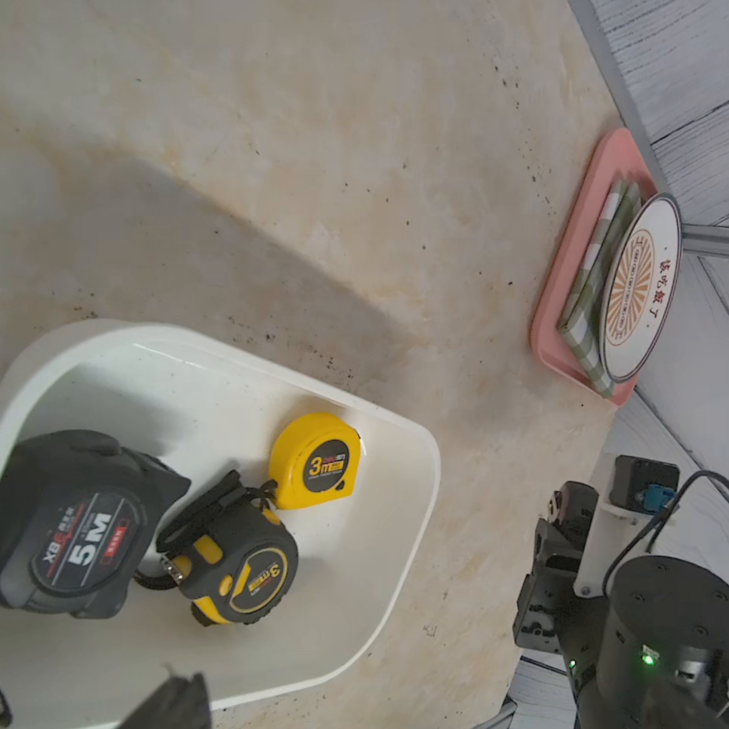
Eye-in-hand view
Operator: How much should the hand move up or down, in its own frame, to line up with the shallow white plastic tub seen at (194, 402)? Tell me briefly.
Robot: You'd move 32 mm down.
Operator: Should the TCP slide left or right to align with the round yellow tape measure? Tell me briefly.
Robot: Confirmed: left.
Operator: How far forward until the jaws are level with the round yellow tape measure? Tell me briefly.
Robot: Estimated 197 mm.
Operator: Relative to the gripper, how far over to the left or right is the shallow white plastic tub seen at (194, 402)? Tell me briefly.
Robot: It's 112 mm to the left.
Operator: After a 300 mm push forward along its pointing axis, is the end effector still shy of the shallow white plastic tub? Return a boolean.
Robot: False
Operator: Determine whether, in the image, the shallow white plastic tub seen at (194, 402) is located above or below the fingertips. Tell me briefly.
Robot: The shallow white plastic tub seen at (194, 402) appears above the fingertips in the image.
